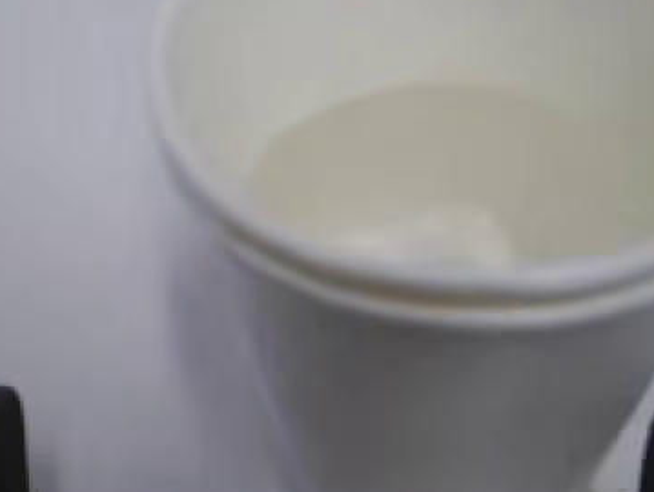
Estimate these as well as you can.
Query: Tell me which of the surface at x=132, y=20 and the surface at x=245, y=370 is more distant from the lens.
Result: The surface at x=132, y=20
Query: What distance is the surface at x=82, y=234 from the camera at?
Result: 19.0 cm
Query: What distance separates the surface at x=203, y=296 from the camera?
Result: 17.6 cm
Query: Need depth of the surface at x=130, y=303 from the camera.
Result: 17.6 cm
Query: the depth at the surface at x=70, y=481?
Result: 15.1 cm
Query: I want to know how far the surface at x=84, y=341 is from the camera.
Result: 17.0 cm
